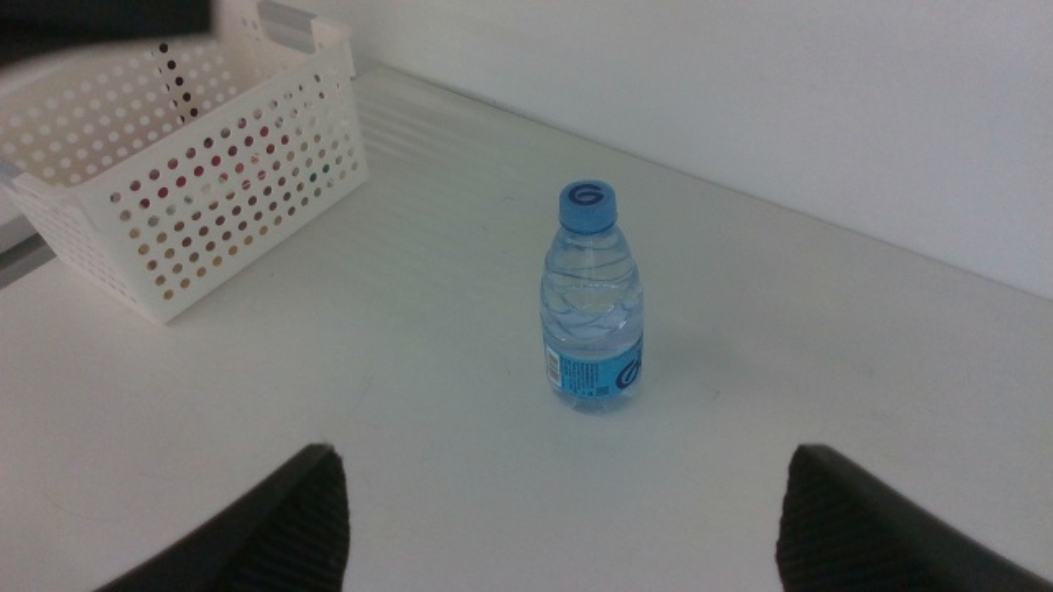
For a loop over y counting up from 0 in top-left-origin pixel coordinates, which is reached first, the bottle located at (589, 305) or the dustbin? the dustbin
If the bottle located at (589, 305) and the dustbin swapped places, which way would the bottle located at (589, 305) have to move across the image, left or right? left
If the arm was aimed at the bottle located at (589, 305) but stopped at the dustbin, on which side of its target did it miss, left or right? left
If objects in the photo were listed from top to bottom, which of the bottle located at (589, 305) or the dustbin would come earlier? the dustbin
